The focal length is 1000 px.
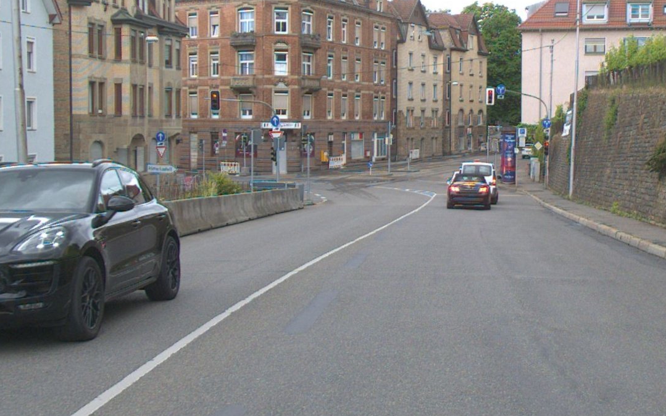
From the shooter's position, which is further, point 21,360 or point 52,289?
point 52,289

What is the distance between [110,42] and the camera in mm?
62202

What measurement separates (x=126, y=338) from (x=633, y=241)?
14817 mm

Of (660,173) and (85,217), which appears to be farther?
(660,173)

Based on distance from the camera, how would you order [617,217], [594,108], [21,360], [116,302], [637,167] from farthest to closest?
[594,108]
[637,167]
[617,217]
[116,302]
[21,360]

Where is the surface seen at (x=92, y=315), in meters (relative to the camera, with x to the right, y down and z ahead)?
(-2.25, 0.96, 9.72)

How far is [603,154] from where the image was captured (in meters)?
39.5

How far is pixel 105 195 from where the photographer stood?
11506mm

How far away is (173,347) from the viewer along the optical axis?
29.3 ft

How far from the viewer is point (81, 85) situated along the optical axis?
58.6m

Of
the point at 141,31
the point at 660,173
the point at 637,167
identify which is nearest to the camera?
the point at 660,173

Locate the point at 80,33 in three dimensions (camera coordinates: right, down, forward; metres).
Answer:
(-14.34, -9.55, 58.39)

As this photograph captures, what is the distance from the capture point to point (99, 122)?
61007mm

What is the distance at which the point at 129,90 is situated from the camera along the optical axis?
207 feet

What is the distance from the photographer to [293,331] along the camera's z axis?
954 centimetres

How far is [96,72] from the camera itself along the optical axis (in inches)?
2369

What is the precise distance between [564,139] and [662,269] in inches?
1736

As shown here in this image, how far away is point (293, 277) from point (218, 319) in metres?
3.72

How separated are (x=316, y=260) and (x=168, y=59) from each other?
56972 mm

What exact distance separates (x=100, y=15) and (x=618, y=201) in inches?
1491

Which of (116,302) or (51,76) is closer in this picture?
(116,302)

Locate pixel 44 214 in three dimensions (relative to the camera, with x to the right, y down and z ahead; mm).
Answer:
(-2883, 55, 10362)

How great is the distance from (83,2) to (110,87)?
5.84 m
